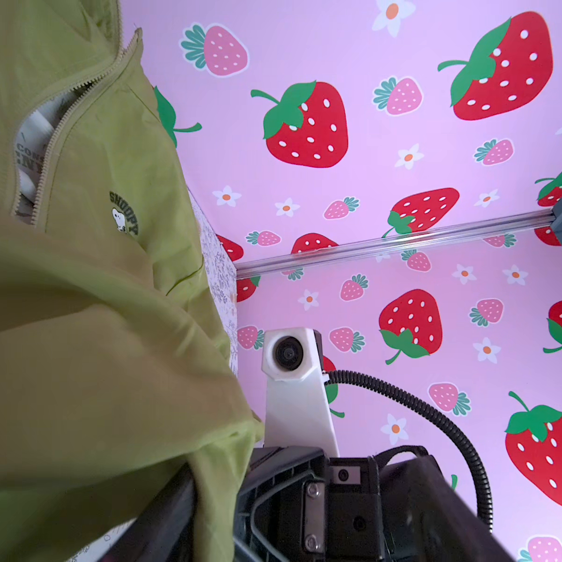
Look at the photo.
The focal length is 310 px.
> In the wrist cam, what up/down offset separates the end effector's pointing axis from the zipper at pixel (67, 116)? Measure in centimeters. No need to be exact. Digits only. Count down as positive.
-10
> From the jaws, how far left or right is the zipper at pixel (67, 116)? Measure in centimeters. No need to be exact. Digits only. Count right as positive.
-22
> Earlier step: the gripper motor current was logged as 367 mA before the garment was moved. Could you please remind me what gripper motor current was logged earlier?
The logged gripper motor current was 367 mA.
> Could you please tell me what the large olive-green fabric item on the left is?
It looks like a zip-up jacket or similar garment.
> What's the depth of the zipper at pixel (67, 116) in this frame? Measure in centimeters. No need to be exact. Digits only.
29
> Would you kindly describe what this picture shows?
An olive-green zippered garment is on the left, with black and white robotic equipment and a ribbed black cable near the bottom, against a pink background patterned with strawberries and flowers.
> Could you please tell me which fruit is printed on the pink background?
Strawberries.
